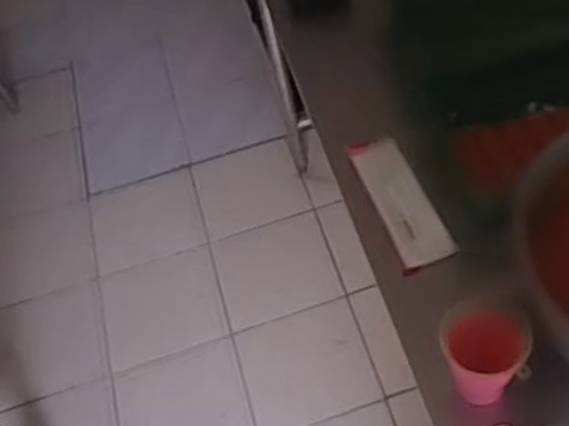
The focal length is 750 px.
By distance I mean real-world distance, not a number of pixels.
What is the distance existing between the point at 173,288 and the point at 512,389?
1.29m

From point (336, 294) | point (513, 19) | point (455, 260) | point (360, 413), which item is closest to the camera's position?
point (455, 260)

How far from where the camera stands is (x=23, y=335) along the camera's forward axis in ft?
6.33

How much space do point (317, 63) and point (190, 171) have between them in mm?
1091

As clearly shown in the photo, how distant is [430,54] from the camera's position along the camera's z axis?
4.263 feet

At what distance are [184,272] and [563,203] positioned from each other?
134.0 cm

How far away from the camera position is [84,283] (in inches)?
78.10

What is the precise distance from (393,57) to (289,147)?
963mm

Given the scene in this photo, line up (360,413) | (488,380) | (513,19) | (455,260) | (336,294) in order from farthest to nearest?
(336,294) > (360,413) > (513,19) > (455,260) > (488,380)

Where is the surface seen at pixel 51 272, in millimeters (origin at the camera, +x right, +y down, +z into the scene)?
(-616, 162, 2121)

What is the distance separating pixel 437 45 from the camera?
4.264ft

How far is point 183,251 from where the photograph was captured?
2.09 meters

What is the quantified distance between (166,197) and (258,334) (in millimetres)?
581

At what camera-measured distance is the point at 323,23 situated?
1289 millimetres

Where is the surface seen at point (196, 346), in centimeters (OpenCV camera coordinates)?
(-20.9, 32.5, 186.4)

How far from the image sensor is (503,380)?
0.77 m

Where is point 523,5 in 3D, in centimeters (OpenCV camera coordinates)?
(42.3, -36.9, 129.7)

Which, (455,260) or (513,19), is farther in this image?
(513,19)

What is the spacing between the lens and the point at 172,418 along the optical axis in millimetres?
1753

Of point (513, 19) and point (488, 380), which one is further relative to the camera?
point (513, 19)

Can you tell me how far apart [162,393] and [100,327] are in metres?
0.25

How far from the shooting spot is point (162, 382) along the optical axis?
5.948 feet
